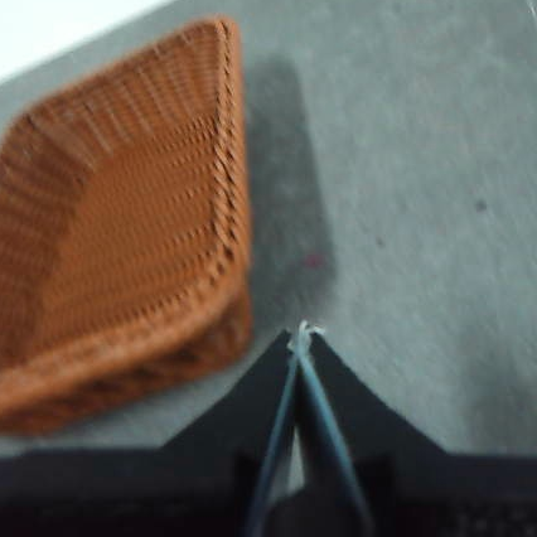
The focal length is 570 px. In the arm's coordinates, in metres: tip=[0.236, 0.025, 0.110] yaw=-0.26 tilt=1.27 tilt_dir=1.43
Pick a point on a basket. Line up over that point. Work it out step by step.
Basket: at (81, 248)
Where the gripper would land: (418, 528)
Error right in the image ≈ -0.194 m
Error up in the image ≈ 0.202 m
Image right, in the arm's axes = (cos(yaw), sin(yaw)) = (cos(-0.26), sin(-0.26)) = (0.966, -0.257)
Image up, in the arm's axes = (-sin(yaw), cos(yaw)) = (0.257, 0.966)
Move = error right × image right + error up × image up = -0.194 × (0.966, -0.257) + 0.202 × (0.257, 0.966) = (-0.135, 0.245) m
Goal = tip + move = (0.236, 0.025) + (-0.135, 0.245) = (0.101, 0.270) m
Distance to move = √((-0.135)² + 0.245²) = 0.280 m
Lined up already (within 0.02 m)? 0.280 ≥ 0.02, so no
